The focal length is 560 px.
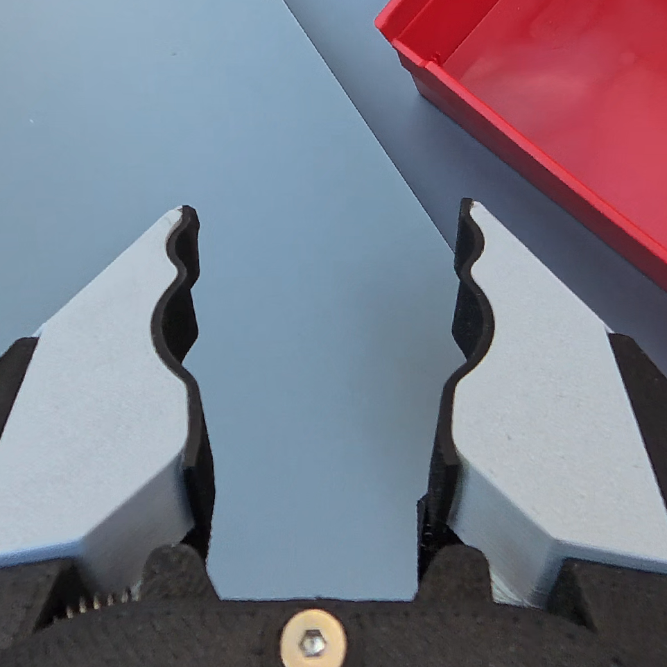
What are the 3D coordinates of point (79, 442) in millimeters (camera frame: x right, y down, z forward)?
(-34, 13, 76)

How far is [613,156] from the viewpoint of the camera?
1.088ft

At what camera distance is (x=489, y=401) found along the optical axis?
81 millimetres

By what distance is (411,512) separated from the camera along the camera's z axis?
10.73 inches

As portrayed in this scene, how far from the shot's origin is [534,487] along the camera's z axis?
2.80 inches

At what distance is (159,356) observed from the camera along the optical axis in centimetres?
8.8

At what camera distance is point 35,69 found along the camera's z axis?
297 mm

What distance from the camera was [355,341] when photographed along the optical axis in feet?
0.89

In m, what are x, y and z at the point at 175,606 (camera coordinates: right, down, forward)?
(-0.015, 0.025, 0.057)

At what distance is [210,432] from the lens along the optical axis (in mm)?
290

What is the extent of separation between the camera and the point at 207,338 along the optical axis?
28.7cm
